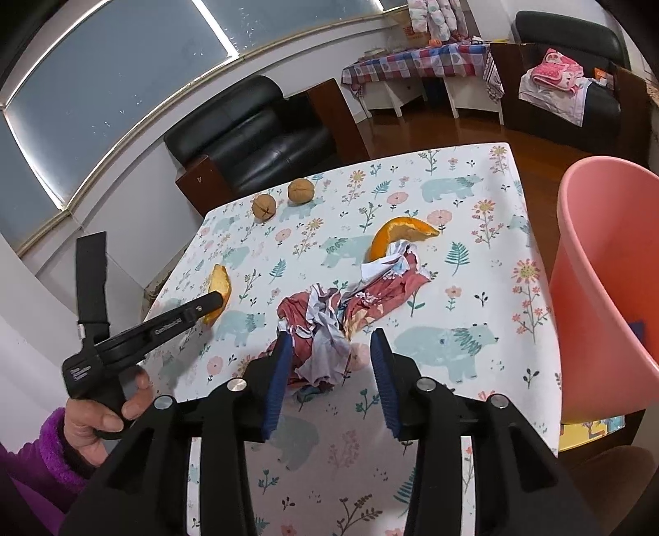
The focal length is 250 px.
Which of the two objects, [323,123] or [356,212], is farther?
[323,123]

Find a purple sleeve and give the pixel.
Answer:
(36, 474)

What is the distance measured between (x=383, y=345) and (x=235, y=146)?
4.884 feet

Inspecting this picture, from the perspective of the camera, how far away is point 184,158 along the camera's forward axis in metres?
1.217

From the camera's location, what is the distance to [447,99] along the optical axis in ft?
5.205

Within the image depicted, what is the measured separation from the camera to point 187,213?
1566mm

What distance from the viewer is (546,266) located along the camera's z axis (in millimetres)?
565

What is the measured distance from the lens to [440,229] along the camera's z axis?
200mm

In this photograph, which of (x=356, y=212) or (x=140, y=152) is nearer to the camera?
(x=356, y=212)

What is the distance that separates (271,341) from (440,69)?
1.695 meters

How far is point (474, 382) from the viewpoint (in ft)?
0.385

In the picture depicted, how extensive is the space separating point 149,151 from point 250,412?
1.805m

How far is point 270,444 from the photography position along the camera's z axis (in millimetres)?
142

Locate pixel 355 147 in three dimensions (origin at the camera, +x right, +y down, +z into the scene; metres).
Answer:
(0.130, -0.655, 1.224)

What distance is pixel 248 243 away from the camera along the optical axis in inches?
12.80

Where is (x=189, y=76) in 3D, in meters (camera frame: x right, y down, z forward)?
(-0.919, -1.271, 1.081)

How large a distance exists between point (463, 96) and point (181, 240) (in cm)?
217.6

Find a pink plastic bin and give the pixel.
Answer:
(597, 268)

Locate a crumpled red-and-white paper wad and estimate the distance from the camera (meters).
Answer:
[329,317], 0.159 meters
